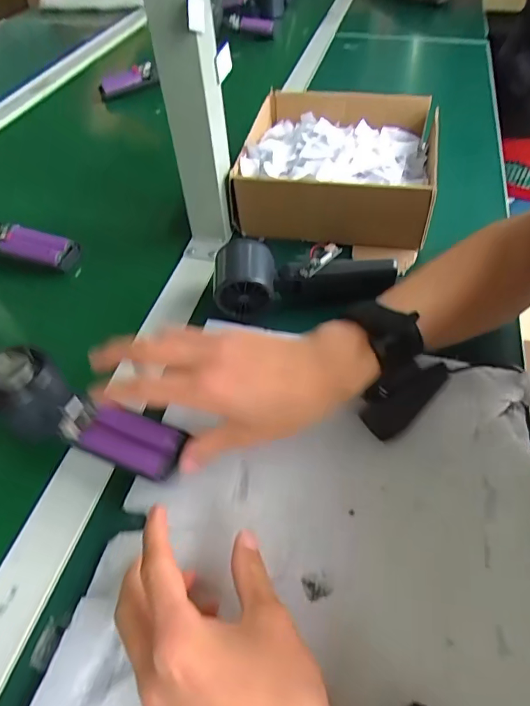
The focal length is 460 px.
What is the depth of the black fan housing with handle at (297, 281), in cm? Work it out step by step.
Opposite edges: (215, 259), (395, 283)
True size ≈ 16.7 cm
Size in pixels = √((395 − 215)² + (283 − 259)²) = 182 px
Depth = focal length × true size / size in pixels = 460 × 16.7 / 182 = 42.2 cm
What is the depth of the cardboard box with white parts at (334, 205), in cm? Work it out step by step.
Opposite edges: (230, 181), (436, 181)
True size ≈ 24.1 cm
Size in pixels = 436 − 230 = 206 px
Depth = focal length × true size / size in pixels = 460 × 24.1 / 206 = 53.8 cm
